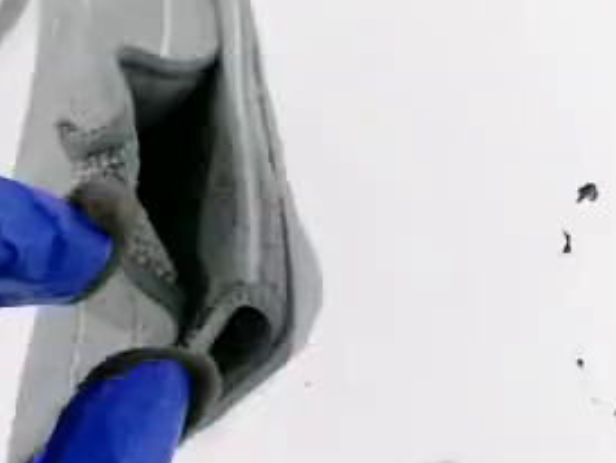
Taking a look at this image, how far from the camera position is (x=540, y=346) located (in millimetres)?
154

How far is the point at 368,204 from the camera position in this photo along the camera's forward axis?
0.650 ft

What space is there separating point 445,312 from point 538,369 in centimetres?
2.3

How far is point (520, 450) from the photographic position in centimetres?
15.0

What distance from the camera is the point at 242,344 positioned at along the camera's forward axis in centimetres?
20.5

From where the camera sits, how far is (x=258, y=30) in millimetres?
259

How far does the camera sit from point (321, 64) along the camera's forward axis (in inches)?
8.96

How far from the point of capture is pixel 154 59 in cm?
23.2

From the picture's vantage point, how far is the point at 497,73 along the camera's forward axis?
18.2 cm

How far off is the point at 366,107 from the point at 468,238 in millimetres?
45

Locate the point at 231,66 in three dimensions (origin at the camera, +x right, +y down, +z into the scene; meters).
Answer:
(-0.018, -0.039, 0.245)

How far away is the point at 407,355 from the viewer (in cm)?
17.6

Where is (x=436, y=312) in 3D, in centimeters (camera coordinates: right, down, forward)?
(2.2, 1.4, 17.4)

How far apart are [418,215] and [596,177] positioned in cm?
3.7

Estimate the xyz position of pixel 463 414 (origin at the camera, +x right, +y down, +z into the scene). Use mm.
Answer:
(24, 29, 161)
